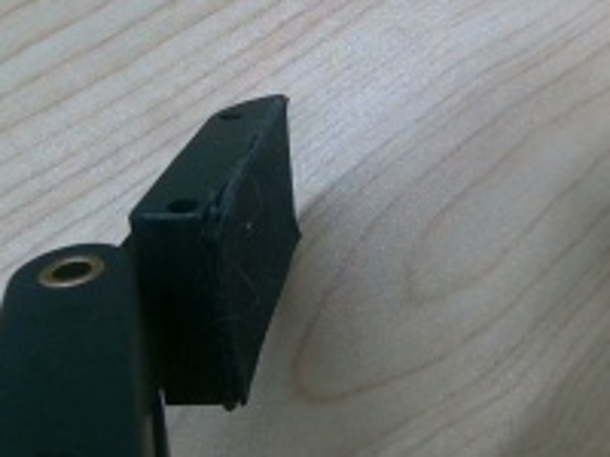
<question>Pixel (102, 220) to pixel (407, 443), how far? Answer in inches.</question>
<answer>I'd say 2.3 inches.</answer>
<question>Who's farther from the camera here, pixel (150, 50) or pixel (193, 321)?</question>
<answer>Looks like pixel (150, 50).</answer>
<question>For this image, determine the depth of pixel (288, 348). Answer in inches.</question>
<answer>4.0 inches or so.</answer>
<question>Please determine how far apart pixel (288, 348) and pixel (489, 147) are. Answer in inches.</question>
<answer>Best guess: 1.8 inches.</answer>
<question>What's the distance between pixel (150, 50) and pixel (193, 321)? Answer in inches.</question>
<answer>Close to 2.6 inches.</answer>
<question>Give the depth of pixel (407, 443) relative to the camera. Answer in inches.</question>
<answer>It's about 3.7 inches away.</answer>
<question>Let me know the depth of pixel (102, 220). Answer in inches.</question>
<answer>Somewhere near 4.5 inches.</answer>
<question>how far away is pixel (404, 89) from the camera in this shot
Answer in inches.</question>
<answer>The depth is 4.5 inches.</answer>
